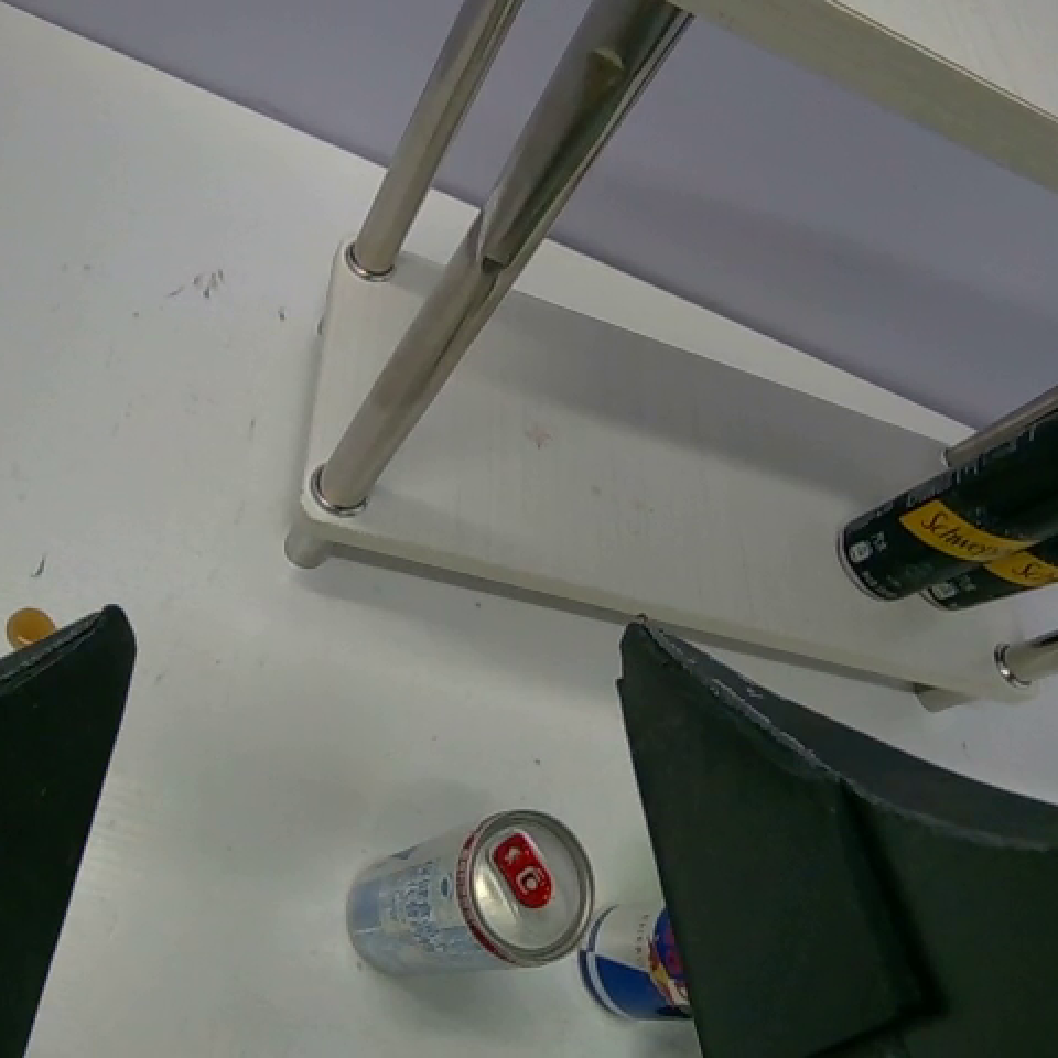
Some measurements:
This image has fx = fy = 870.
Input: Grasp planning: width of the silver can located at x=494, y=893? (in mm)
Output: It's about 48 millimeters across.
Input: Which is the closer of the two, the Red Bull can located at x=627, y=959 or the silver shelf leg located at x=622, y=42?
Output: Going with the silver shelf leg.
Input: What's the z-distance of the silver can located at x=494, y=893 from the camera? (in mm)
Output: The depth is 298 millimeters.
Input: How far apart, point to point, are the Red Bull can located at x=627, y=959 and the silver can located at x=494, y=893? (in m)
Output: That's roughly 0.143 meters.
